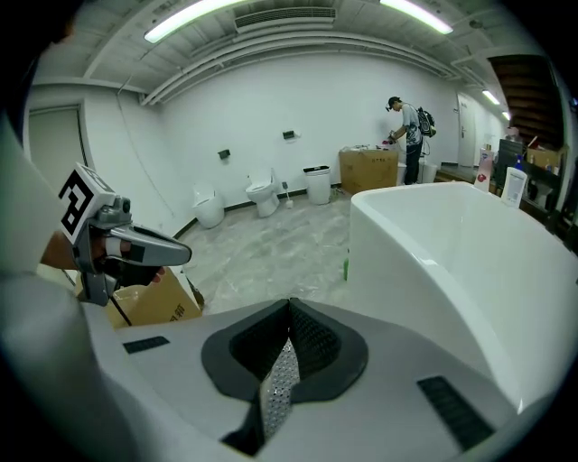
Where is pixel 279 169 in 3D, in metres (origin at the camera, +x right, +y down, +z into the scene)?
(-0.175, -1.068, 2.201)

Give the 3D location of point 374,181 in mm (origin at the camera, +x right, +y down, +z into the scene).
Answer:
(1098, -648, 1547)

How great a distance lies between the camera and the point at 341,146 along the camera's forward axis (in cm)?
200.8

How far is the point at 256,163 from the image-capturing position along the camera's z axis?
7.000 feet

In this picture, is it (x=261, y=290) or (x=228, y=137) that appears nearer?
(x=261, y=290)

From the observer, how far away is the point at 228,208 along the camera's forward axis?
2496 mm

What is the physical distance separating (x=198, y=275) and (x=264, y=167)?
167.9 cm

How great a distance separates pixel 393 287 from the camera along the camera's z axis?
0.218 m

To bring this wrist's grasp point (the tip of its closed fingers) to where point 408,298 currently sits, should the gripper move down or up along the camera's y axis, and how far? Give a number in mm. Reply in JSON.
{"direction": "down", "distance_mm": 60}

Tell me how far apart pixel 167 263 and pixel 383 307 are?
1.355ft

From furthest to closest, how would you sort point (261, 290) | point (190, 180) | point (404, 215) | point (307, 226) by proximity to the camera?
point (190, 180), point (307, 226), point (261, 290), point (404, 215)

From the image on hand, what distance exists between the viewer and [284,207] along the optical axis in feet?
6.640

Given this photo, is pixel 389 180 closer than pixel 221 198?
Yes

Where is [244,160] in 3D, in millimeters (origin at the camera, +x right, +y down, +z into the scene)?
(-768, -1210, 2087)

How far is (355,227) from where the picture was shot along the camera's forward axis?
37.9 centimetres

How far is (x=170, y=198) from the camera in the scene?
6.185ft

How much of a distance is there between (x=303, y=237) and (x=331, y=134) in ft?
6.107

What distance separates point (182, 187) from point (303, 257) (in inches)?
106.62

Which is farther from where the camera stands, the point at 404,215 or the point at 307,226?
the point at 307,226

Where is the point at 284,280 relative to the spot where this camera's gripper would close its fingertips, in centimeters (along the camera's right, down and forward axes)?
(-2.5, 27.1, 77.0)

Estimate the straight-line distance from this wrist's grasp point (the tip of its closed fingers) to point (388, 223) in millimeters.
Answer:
260

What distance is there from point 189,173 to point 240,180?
3.404 ft

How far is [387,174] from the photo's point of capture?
58.70 inches

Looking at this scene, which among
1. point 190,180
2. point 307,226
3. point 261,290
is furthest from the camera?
point 190,180

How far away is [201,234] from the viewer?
6.130 feet

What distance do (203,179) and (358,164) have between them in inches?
101.11

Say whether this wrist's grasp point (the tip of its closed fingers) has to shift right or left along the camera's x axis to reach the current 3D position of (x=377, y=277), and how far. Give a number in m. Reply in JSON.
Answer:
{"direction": "right", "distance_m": 0.214}
